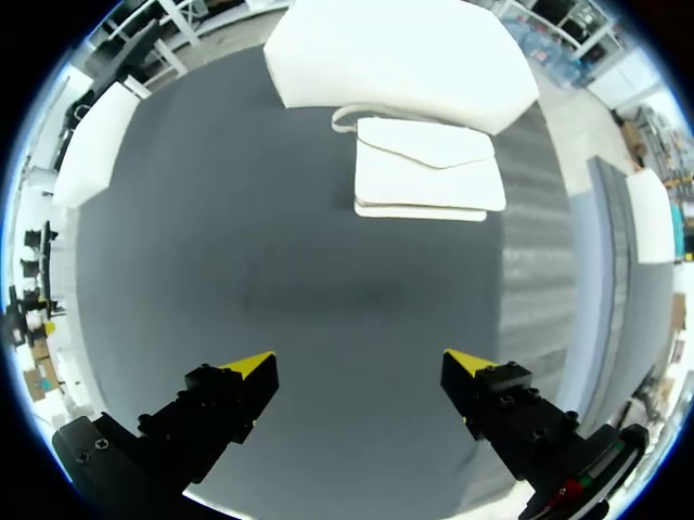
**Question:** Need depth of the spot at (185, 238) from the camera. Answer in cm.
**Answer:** Its depth is about 30.7 centimetres.

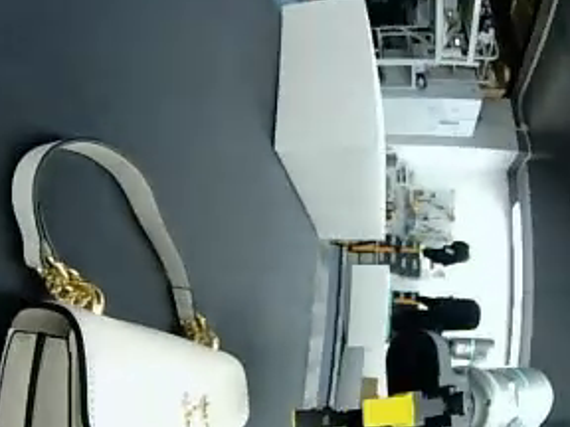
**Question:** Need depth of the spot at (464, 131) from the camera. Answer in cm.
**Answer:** Its depth is about 456.2 centimetres.

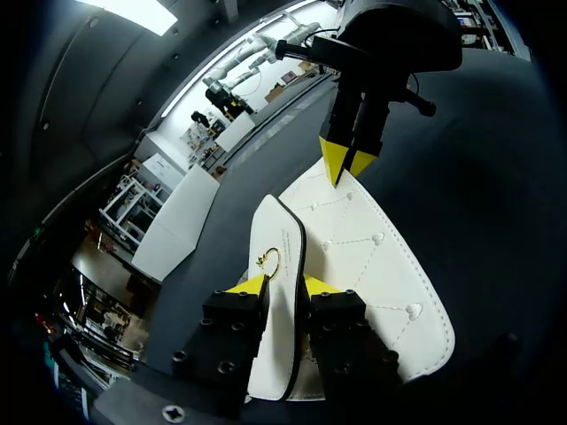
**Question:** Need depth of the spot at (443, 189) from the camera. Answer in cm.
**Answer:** Its depth is about 12.6 centimetres.

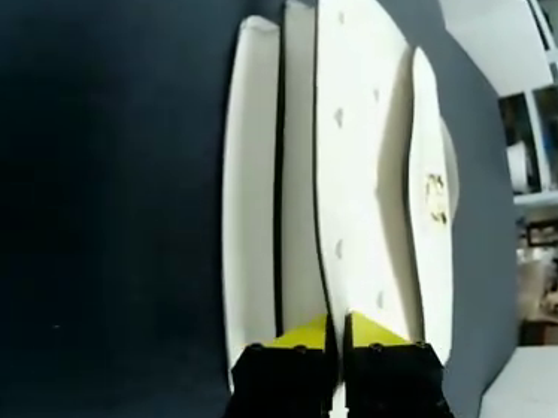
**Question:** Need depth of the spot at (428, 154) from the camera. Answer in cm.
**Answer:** Its depth is about 14.7 centimetres.

